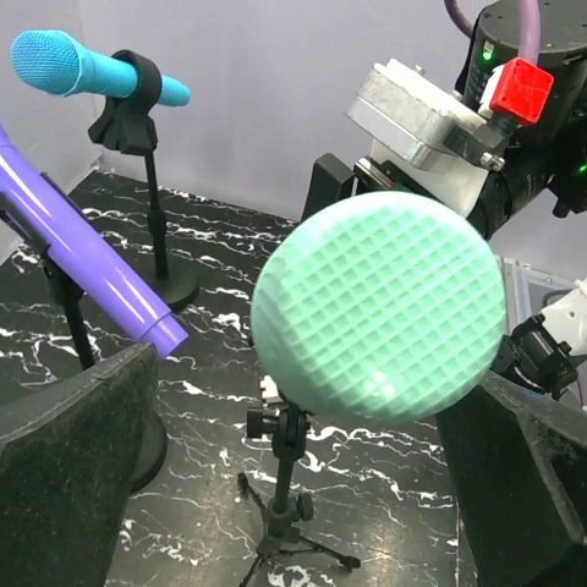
The green microphone at x=378, y=317 is the target. Which way does the tripod at x=289, y=427 have to move in the image to reach it, right or left?
right
Looking at the gripper camera image, is the green microphone at x=378, y=317 narrower than 0.8 inches? (yes/no)
no
Answer down or up: on screen, which way is the tripod at x=289, y=427 from the green microphone at x=378, y=317?
down
To be at the green microphone at x=378, y=317, must the tripod at x=289, y=427 go farther from the camera or closer to it?
closer
